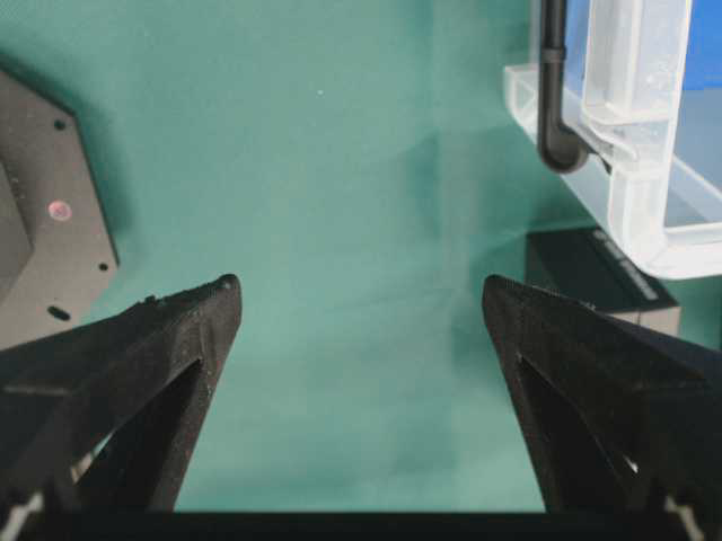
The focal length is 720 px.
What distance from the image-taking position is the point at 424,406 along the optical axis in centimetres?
48.5

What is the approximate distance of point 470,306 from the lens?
445mm

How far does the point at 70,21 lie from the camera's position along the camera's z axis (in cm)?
33.8

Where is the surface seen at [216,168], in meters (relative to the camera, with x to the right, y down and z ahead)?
(-0.071, -0.052, 0.382)

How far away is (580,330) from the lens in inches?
4.68

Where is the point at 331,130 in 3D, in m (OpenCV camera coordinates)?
(-0.010, -0.071, 0.377)

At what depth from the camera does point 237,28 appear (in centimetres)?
34.6

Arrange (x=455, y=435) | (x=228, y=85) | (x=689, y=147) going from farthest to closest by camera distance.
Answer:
(x=455, y=435)
(x=228, y=85)
(x=689, y=147)

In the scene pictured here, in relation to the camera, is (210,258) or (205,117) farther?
(210,258)

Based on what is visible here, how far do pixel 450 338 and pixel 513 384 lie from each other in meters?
0.314

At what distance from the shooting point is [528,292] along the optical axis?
14.5 centimetres

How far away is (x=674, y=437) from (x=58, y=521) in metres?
0.076

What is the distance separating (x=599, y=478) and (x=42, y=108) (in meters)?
0.309

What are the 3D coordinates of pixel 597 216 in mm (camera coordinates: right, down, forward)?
(96, -19, 278)

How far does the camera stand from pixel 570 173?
290 mm

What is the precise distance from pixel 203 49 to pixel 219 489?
1.016ft

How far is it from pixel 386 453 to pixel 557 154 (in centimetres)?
28.4

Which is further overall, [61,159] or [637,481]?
[61,159]

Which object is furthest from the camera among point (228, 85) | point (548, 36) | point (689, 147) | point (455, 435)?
point (455, 435)

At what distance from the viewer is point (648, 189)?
0.766 feet

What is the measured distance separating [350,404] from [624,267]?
19.6cm

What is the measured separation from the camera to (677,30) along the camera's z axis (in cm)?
20.8
